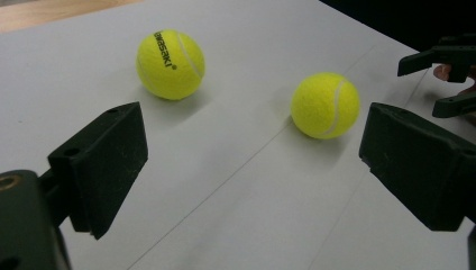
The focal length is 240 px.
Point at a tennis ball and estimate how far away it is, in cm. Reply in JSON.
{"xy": [168, 60], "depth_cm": 21.1}
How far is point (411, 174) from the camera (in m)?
0.073
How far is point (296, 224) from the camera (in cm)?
20.0
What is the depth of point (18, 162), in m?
0.188
